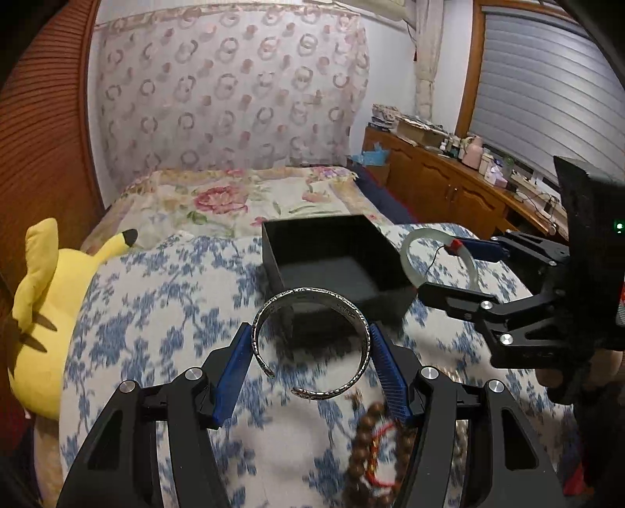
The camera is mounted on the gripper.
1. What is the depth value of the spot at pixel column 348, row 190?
About 119.6 centimetres.
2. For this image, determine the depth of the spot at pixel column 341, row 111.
About 179.9 centimetres.
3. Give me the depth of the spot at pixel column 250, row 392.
About 17.2 centimetres.
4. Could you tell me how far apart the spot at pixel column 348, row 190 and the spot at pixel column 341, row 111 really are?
About 115.2 centimetres.
